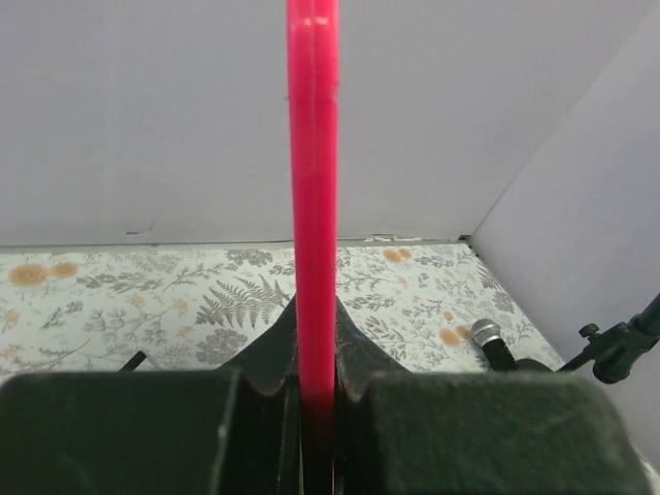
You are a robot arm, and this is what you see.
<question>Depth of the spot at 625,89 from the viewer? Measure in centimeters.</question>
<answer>72.7 centimeters</answer>
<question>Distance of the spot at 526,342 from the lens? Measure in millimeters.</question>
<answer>781 millimeters</answer>
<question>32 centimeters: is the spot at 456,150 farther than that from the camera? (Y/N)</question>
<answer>Y</answer>
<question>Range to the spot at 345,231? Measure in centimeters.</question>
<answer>82.6 centimeters</answer>
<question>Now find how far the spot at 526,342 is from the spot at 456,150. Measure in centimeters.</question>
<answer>39.8 centimeters</answer>
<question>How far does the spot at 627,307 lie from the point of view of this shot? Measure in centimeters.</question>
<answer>72.9 centimeters</answer>
